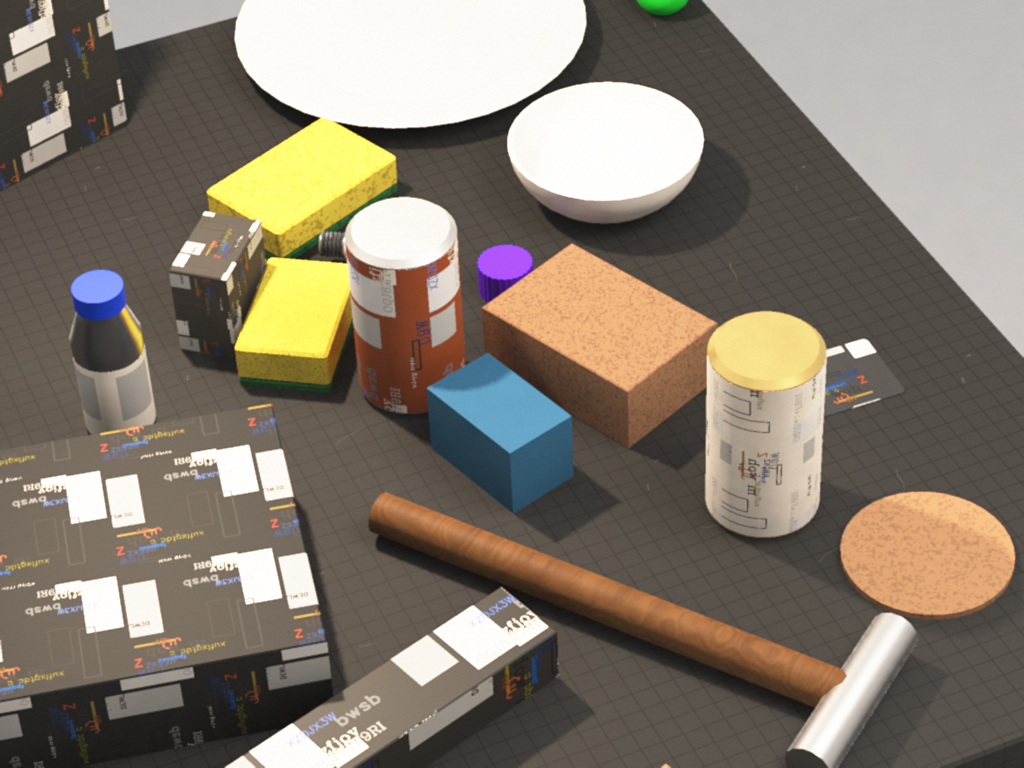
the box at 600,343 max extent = 0.13 m
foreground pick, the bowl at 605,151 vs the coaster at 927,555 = the coaster
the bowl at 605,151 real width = 0.13 m
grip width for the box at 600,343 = 0.09 m
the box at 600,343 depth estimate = 1.66 m
